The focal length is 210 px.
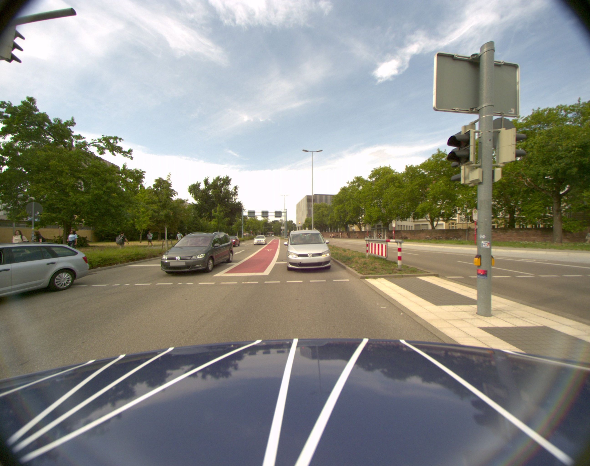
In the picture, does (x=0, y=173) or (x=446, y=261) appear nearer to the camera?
(x=446, y=261)

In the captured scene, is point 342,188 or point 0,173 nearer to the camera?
point 0,173

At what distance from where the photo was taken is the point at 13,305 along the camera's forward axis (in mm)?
5361

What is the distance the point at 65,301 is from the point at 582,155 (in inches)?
1168

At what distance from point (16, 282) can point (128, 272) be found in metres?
4.72

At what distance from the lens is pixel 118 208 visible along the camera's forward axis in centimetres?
1855

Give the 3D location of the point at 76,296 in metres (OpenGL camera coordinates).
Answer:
(-6.39, -1.79, -6.03)

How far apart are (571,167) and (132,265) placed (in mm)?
31161

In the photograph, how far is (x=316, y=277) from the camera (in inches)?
306

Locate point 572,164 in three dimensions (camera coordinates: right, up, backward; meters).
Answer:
(19.96, 5.11, -14.95)

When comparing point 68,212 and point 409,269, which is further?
point 68,212

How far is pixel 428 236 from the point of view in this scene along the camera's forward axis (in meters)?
42.5

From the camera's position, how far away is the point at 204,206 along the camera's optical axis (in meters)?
55.9

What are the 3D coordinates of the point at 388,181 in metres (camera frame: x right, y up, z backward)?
(23.65, 13.76, -53.24)

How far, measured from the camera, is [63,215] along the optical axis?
52.6 ft

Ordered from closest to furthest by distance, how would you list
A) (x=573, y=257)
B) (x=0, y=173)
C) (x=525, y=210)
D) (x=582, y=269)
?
(x=582, y=269), (x=573, y=257), (x=0, y=173), (x=525, y=210)

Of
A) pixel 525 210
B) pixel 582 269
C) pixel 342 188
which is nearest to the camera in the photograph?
pixel 582 269

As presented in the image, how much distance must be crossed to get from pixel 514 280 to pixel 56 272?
13915 millimetres

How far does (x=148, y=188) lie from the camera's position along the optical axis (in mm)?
35462

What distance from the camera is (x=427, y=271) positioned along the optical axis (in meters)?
8.26

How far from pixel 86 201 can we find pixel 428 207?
4444 cm

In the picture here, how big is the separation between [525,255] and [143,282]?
69.8 ft

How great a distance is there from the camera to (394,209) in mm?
42990
